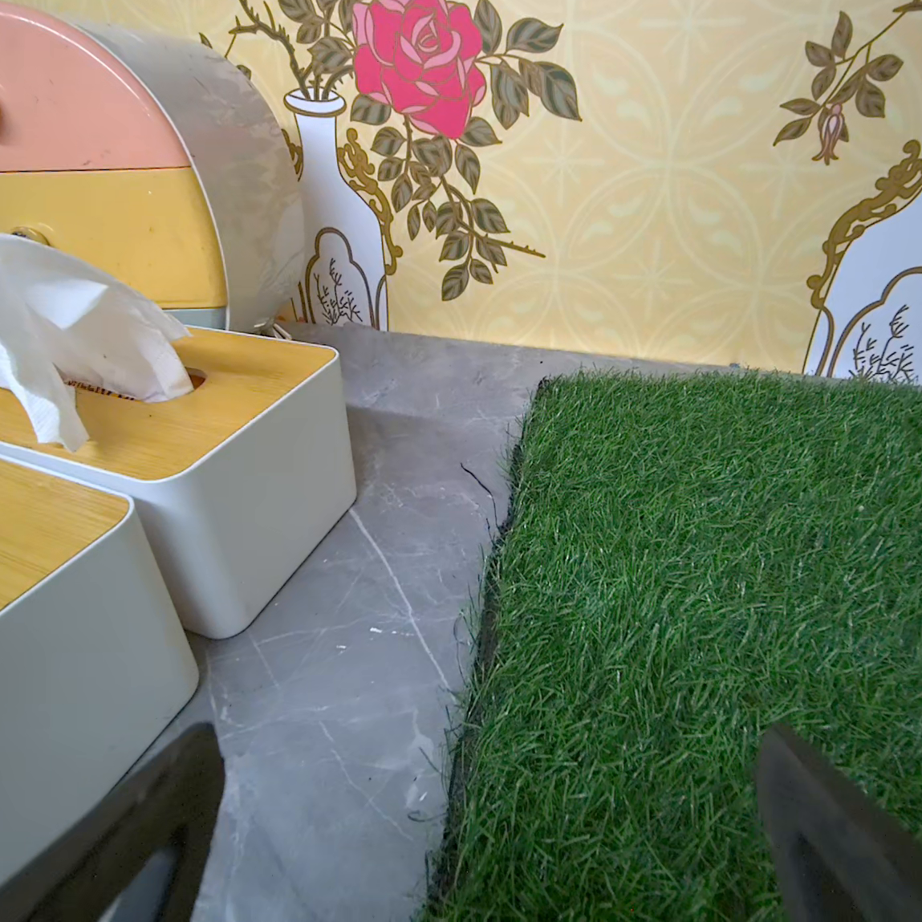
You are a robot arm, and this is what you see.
Question: If I want the jaws centered on the white tissue paper near (69,325) vertically in the wrist view, how far up or down do I go in centimeters? Roughly is fine. Spell it out.
Answer: three centimetres up

Question: How far does the white tissue paper near (69,325) lie from the point of view of this shot in centimeters? Roughly is fine. Spell it out.
Answer: twenty-two centimetres

Question: On which side, left or right, of the fingers is the white tissue paper near (69,325)?
Answer: left

